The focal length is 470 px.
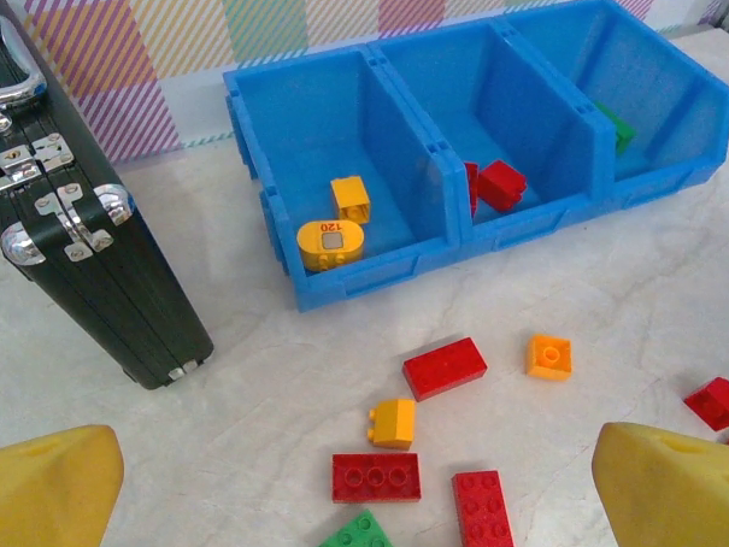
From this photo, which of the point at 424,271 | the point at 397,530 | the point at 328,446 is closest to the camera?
the point at 397,530

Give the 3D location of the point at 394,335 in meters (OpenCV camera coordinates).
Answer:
(0.027, 0.056, 0.432)

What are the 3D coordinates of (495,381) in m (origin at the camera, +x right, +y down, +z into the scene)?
(0.113, 0.093, 0.410)

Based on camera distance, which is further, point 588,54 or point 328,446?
point 588,54

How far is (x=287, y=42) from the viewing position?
534mm

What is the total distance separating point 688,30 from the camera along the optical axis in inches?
29.88

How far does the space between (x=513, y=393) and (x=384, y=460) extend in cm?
12.9

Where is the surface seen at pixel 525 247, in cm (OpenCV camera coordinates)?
(16.6, -2.7, 49.0)

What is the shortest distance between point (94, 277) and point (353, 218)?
27.3 centimetres

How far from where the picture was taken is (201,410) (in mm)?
389

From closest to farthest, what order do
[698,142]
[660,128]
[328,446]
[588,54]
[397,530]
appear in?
1. [397,530]
2. [328,446]
3. [698,142]
4. [660,128]
5. [588,54]

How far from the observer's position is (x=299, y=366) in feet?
1.355

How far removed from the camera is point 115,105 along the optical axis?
512 mm

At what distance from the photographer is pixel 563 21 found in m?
0.554

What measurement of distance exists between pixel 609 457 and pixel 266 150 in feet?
1.653

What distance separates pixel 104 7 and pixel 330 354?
39.1cm

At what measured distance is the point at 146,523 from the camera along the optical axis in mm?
342

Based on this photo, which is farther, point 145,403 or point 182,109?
point 182,109

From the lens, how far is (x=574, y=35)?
57.6 cm

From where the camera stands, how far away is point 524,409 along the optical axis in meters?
0.397

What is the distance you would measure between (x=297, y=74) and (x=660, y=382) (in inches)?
17.57

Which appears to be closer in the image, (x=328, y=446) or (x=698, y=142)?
(x=328, y=446)

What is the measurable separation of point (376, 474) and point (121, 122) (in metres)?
0.466
